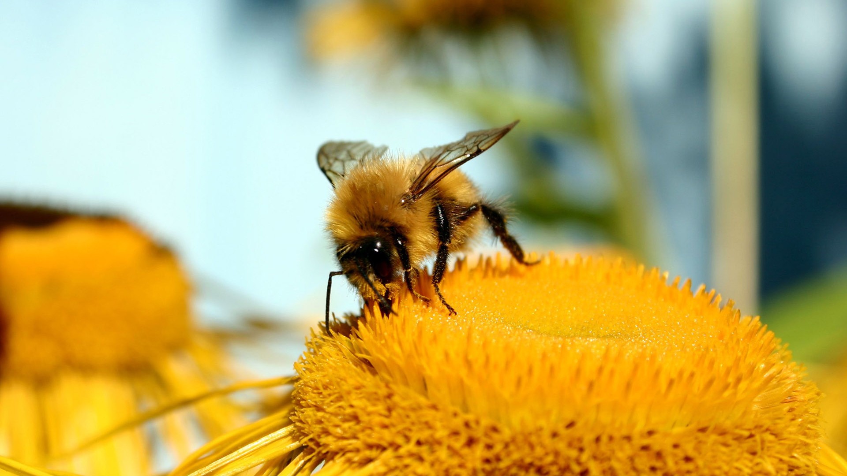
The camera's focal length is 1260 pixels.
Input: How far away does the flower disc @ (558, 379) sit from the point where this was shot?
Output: About 3.2 in
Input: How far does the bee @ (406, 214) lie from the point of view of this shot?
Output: About 3.8 in
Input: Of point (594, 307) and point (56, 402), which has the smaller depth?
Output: Point (594, 307)
